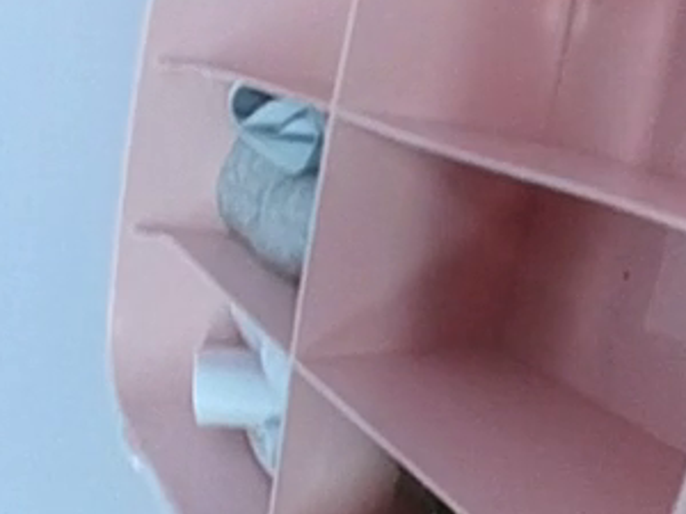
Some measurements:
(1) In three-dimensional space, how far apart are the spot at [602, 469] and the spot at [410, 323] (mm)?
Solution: approx. 62mm
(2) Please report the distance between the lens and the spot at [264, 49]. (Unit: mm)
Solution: approx. 261mm
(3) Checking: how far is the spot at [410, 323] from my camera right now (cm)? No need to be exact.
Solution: approx. 19cm
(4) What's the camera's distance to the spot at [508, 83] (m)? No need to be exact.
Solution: approx. 0.18m
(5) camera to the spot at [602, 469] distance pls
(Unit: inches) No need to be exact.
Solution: approx. 6in
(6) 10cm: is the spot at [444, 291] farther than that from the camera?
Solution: yes
